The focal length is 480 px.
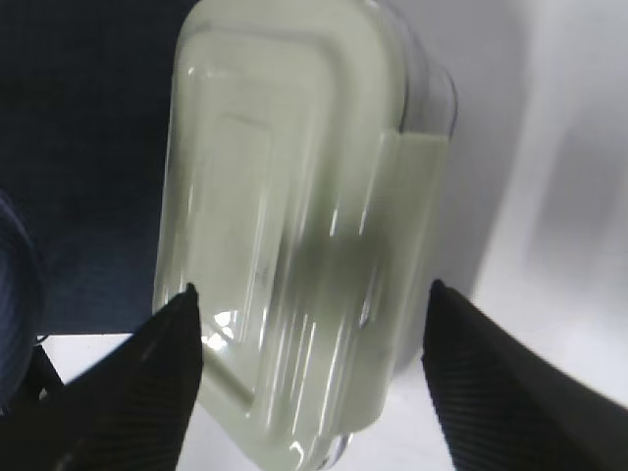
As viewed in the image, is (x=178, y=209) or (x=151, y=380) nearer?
(x=151, y=380)

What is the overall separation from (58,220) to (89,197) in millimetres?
15

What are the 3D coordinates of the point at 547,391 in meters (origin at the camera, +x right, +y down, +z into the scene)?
(0.036, 0.027, 0.075)

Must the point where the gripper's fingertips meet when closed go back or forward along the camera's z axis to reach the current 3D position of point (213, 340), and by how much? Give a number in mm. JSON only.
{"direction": "forward", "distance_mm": 48}

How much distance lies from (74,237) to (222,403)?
101 mm

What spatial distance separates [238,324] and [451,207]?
0.082 m

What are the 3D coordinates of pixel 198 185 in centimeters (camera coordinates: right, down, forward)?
(-4.0, -1.1, 16.6)

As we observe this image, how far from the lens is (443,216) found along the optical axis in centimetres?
16.8

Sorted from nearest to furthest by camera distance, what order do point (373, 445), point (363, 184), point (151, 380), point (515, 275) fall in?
point (151, 380) < point (363, 184) < point (515, 275) < point (373, 445)

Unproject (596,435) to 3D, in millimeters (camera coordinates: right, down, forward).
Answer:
(36, 28, 63)

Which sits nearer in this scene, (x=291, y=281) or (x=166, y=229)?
(x=291, y=281)

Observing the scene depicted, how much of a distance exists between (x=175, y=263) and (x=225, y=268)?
0.033 m

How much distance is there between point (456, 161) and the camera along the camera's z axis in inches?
6.43

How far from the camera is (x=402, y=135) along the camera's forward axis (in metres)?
0.115

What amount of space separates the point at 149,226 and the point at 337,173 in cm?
13.1

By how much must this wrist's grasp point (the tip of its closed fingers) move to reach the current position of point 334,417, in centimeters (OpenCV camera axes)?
(0.6, 3.1, 1.5)

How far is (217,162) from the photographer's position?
0.513ft

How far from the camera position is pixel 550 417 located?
2.65 inches

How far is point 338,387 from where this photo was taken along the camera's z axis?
0.437 ft

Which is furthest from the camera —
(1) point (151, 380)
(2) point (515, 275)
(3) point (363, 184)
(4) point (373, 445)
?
(4) point (373, 445)

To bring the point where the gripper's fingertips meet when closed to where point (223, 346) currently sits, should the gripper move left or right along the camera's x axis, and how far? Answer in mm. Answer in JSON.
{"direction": "left", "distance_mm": 31}

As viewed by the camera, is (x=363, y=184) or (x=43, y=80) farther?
(x=43, y=80)

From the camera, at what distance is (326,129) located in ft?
0.398

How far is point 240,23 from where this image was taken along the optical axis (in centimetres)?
14.0

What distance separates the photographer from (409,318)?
0.181 meters

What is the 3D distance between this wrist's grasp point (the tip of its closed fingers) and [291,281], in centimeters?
1.7
